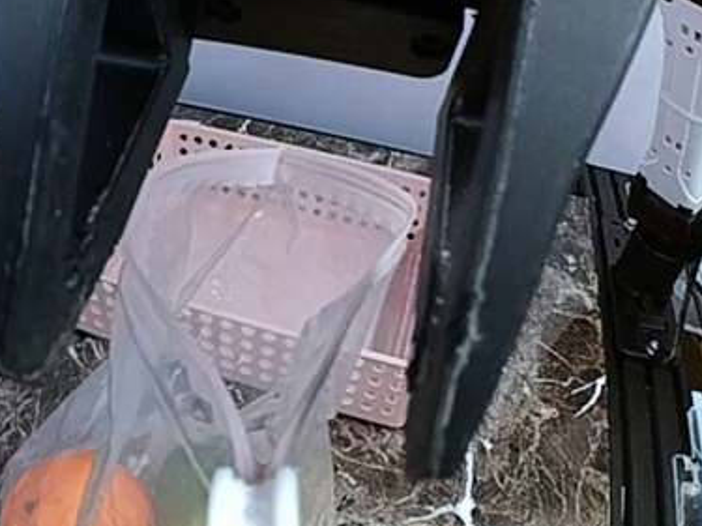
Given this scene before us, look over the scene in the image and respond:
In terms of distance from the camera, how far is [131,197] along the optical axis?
96 mm

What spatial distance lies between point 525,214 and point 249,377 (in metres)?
0.392

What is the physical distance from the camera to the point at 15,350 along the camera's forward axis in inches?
2.57

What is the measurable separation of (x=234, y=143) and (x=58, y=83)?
0.518m

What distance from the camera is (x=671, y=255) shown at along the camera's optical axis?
53.4cm

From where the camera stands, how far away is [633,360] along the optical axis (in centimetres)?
53.5

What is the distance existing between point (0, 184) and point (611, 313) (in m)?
0.589

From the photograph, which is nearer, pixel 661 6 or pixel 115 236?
pixel 115 236

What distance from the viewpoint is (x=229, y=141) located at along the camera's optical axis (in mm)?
569

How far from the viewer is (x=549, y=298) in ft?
1.913

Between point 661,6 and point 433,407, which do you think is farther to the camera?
point 661,6

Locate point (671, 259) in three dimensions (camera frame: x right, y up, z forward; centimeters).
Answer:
(29.2, -0.1, 53.9)

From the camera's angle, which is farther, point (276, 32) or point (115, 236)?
point (276, 32)

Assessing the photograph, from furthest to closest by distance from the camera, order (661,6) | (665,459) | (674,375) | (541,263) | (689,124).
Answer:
(674,375) → (665,459) → (689,124) → (661,6) → (541,263)

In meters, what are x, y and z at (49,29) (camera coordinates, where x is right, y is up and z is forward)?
(-0.032, 0.025, 0.061)

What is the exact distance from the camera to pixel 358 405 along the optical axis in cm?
44.5

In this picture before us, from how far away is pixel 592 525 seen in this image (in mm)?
417

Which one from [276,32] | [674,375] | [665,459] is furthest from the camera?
[674,375]

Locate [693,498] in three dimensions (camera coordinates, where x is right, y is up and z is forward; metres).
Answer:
(0.271, -0.183, 0.434)

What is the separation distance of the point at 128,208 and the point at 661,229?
512mm

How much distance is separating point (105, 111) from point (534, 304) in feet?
1.731

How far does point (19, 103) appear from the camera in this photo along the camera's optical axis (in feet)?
0.201
